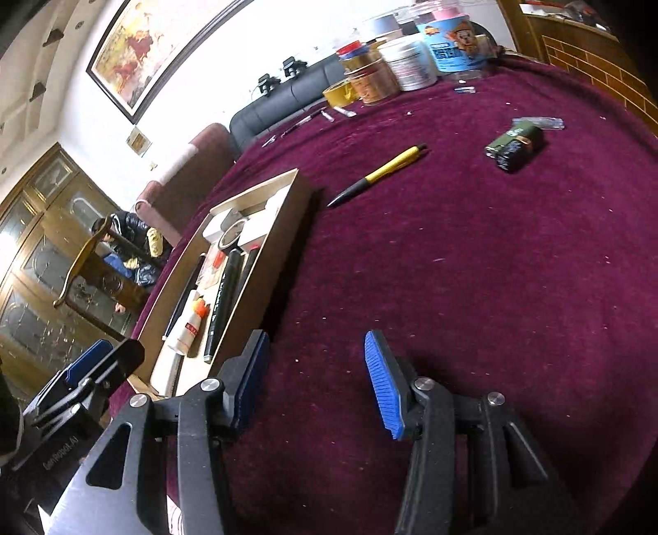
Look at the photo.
* **the spot at pixel 255,77 depth (from camera) (millimetres):** 1363
* **the spot at pixel 144,298 depth (millimetres):** 858
* **the spot at pixel 208,269-to-spot at pixel 305,88 depth gap (millimetres):** 890
* **viewer distance to the spot at pixel 424,267 (millimetres):** 163
* **distance from camera to the spot at pixel 234,148 (millimetres):** 1634
* **range to the spot at pixel 251,232 (millimetres):** 281
